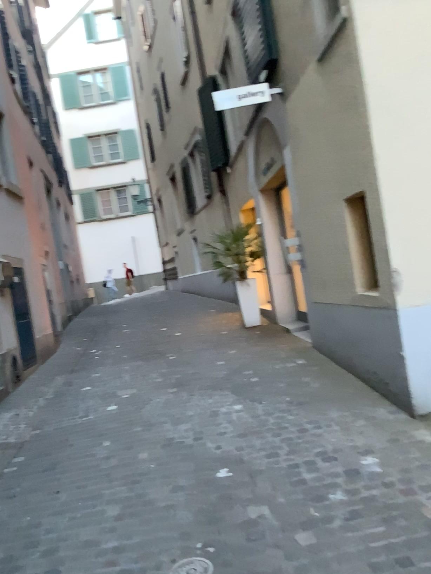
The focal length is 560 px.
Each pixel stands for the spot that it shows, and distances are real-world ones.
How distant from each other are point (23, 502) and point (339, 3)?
12.5 feet

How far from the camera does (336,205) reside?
438 cm

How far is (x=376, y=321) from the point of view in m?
3.95

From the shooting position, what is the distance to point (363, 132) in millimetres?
3669

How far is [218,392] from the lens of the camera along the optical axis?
16.1 ft

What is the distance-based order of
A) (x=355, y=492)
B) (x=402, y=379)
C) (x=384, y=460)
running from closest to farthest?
(x=355, y=492) → (x=384, y=460) → (x=402, y=379)

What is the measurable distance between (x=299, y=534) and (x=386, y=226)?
2.04 m

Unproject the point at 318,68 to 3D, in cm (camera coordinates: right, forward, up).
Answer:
(79, 433, 167)

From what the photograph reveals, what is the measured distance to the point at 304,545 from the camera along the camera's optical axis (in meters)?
2.40

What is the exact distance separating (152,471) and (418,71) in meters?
3.08

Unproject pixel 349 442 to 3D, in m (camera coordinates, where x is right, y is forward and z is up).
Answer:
(0.81, 3.39, -0.94)

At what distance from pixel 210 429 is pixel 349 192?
6.52 feet

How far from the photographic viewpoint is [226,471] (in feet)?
10.6

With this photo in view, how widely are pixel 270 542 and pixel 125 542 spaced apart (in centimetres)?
69

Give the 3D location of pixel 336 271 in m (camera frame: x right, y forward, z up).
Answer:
(1.01, 4.67, 0.13)

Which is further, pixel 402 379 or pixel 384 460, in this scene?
pixel 402 379

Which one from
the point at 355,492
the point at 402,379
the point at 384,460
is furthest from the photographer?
the point at 402,379

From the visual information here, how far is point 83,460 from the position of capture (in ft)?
12.3

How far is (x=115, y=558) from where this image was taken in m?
2.49

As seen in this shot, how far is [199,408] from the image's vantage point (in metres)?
4.54

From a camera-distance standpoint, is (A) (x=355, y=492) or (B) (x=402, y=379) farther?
(B) (x=402, y=379)

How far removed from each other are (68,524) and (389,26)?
11.8 ft
